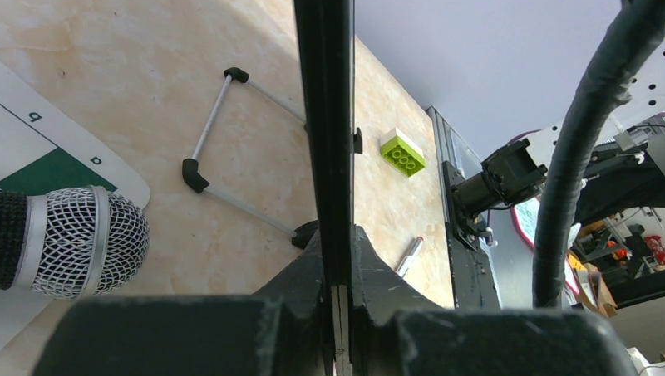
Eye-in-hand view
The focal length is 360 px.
> What is the depth value of the surface at (x=460, y=272)?
1: 80.6 centimeters
2: 18.7 centimeters
3: 49.5 centimeters
4: 30.4 centimeters
3
> What is the depth value of the microphone at pixel (x=66, y=243)?
1: 14.0 centimeters
2: 56.1 centimeters
3: 28.1 centimeters
1
> What is the depth value of the surface at (x=409, y=261)?
1: 28.0 centimeters
2: 19.6 centimeters
3: 39.9 centimeters
4: 13.8 centimeters
3
> What is the depth value of the surface at (x=212, y=260)?
1: 11.4 centimeters
2: 7.9 centimeters
3: 16.4 centimeters
4: 23.6 centimeters
4
> What is the depth value of the surface at (x=608, y=17)?
1: 123.3 centimeters
2: 67.7 centimeters
3: 37.2 centimeters
2
